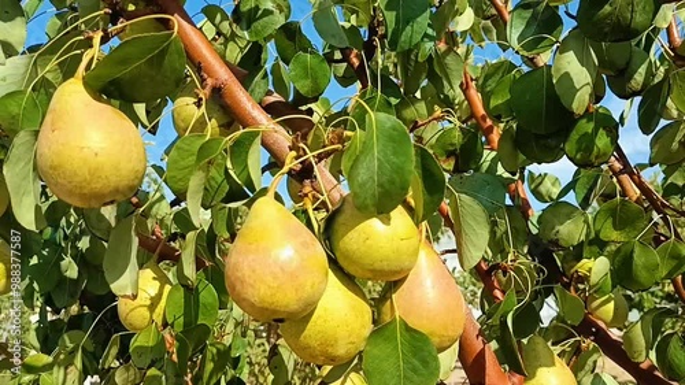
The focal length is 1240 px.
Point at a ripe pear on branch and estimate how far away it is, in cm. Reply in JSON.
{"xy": [88, 147], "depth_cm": 85.9}
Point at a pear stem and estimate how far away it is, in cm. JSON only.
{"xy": [293, 163], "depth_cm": 89.0}
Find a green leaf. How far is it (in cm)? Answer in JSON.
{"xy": [382, 166], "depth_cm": 84.5}
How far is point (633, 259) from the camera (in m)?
1.303
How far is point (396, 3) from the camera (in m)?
1.061
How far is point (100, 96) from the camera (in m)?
0.911
